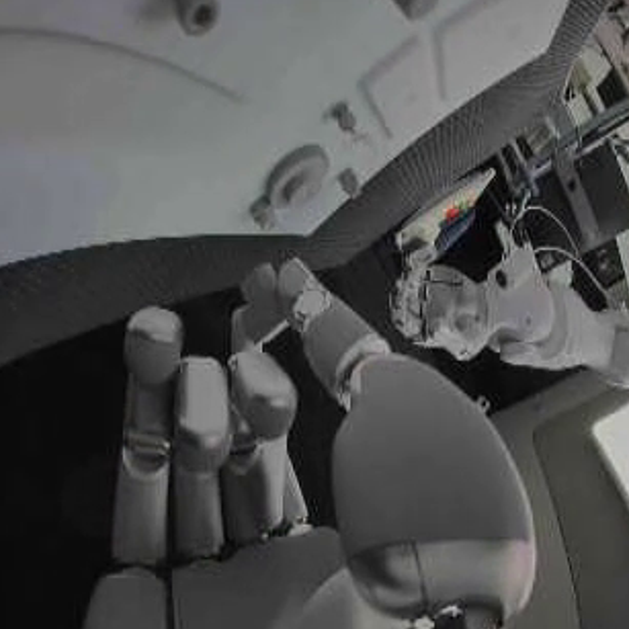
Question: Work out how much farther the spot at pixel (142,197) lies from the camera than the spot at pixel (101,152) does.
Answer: 46 mm.

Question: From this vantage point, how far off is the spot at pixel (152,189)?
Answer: 153 mm.

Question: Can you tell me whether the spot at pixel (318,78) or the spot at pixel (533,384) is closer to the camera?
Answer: The spot at pixel (318,78).

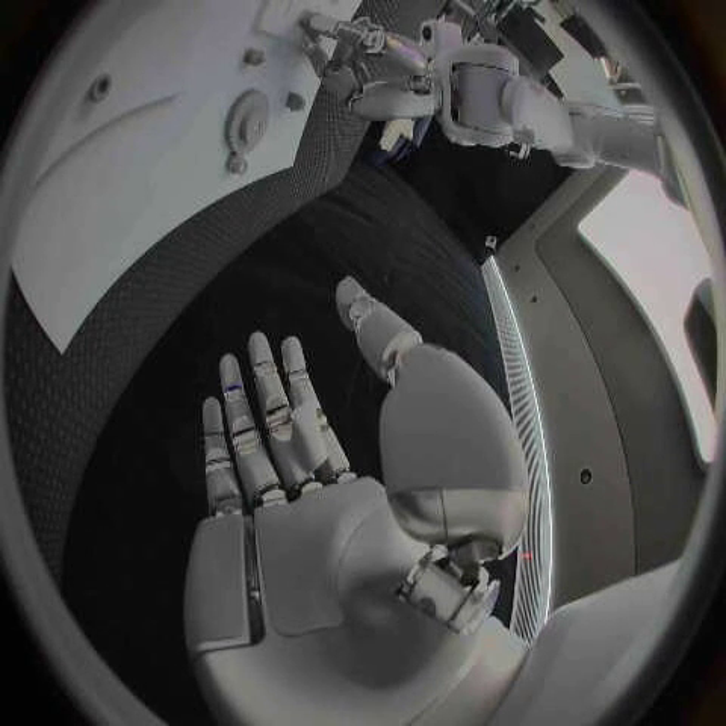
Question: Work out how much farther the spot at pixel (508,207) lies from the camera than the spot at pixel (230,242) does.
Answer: 1809 mm.

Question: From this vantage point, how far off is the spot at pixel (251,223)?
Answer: 306 mm.

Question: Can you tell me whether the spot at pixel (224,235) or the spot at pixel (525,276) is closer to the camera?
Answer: The spot at pixel (224,235).

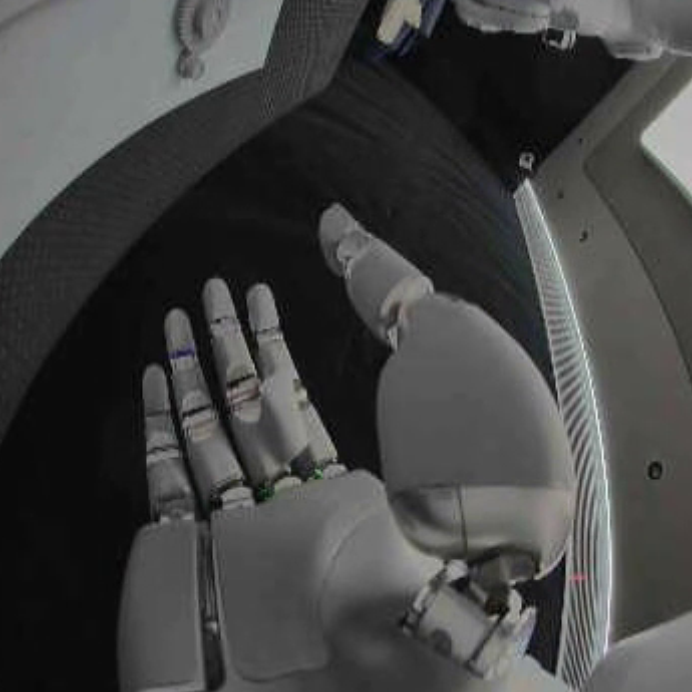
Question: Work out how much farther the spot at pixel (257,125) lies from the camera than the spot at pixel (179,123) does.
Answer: 185 mm.

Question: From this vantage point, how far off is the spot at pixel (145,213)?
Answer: 245 mm.

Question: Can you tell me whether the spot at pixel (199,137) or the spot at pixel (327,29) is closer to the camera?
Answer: The spot at pixel (199,137).

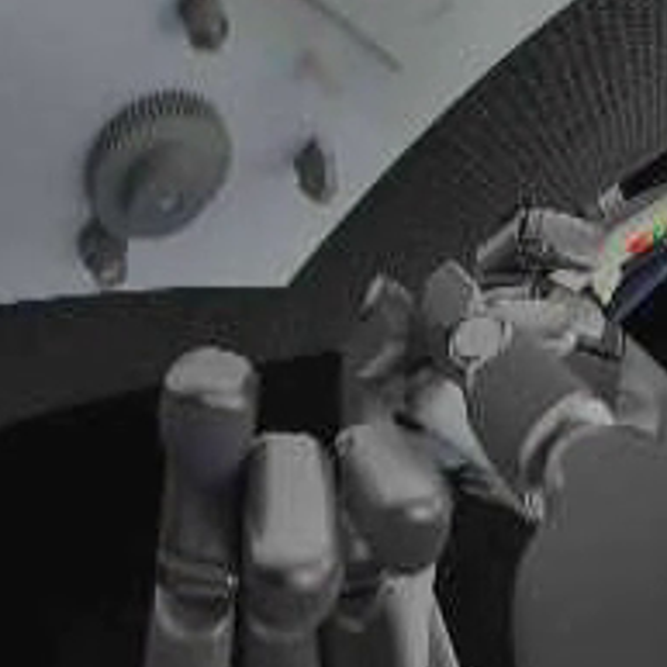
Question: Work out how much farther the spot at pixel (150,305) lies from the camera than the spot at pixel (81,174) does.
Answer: 116 mm.

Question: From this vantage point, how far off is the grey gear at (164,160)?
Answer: 183 mm.

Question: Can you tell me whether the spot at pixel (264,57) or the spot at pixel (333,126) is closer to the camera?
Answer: The spot at pixel (264,57).

